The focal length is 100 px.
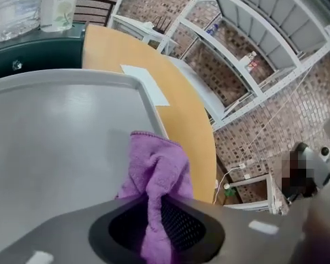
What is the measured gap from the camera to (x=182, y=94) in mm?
344

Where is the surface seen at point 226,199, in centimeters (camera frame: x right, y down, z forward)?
(91.6, 93.0, 120.5)

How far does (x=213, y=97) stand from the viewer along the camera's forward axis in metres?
1.158

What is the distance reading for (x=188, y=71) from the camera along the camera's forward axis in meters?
1.127

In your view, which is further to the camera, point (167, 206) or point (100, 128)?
point (100, 128)

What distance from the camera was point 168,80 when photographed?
342 mm

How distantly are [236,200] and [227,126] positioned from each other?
1262mm

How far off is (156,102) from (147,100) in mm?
52

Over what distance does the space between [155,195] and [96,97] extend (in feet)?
0.533

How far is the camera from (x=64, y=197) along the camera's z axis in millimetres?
60

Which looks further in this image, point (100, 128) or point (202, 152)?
point (202, 152)

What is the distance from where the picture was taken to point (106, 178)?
3.77 inches

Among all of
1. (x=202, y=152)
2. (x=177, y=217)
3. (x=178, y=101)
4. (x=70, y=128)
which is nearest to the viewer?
(x=177, y=217)

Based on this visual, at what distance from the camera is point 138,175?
96mm

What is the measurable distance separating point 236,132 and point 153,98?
4.868ft

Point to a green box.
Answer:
[26,53]

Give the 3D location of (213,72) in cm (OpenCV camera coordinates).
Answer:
(65.0, -78.8, 125.6)

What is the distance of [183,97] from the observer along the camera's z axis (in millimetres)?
336
